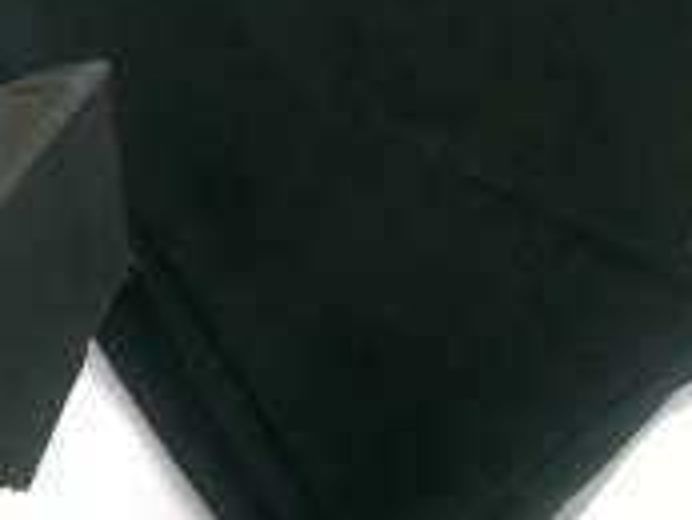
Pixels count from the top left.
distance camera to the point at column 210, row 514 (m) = 0.145
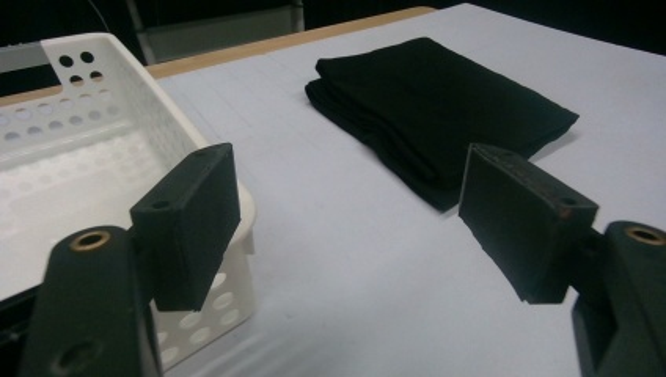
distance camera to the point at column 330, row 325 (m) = 0.168
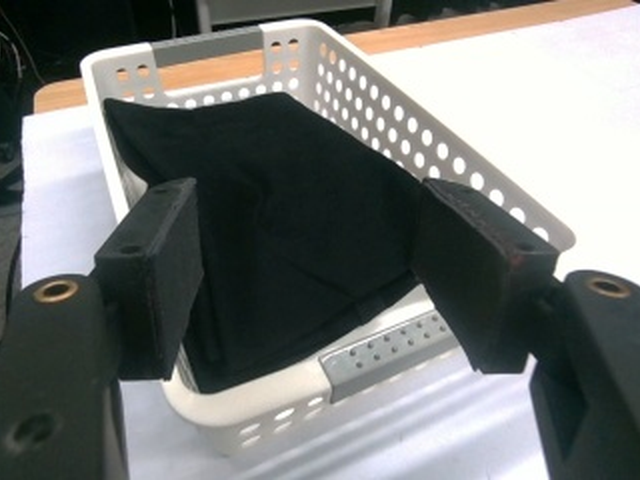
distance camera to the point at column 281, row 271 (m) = 0.228
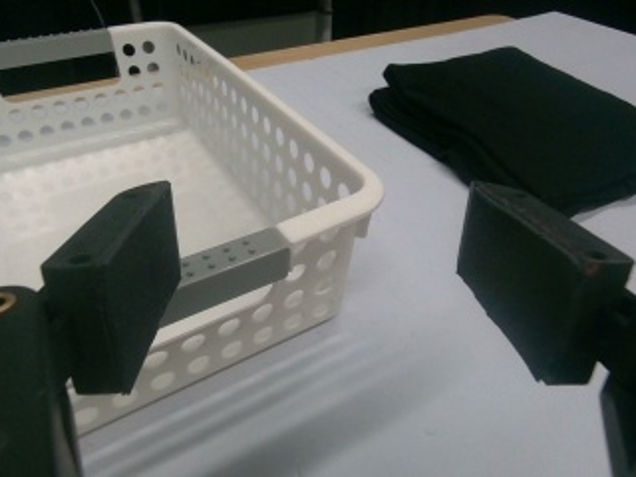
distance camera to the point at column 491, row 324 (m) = 0.206
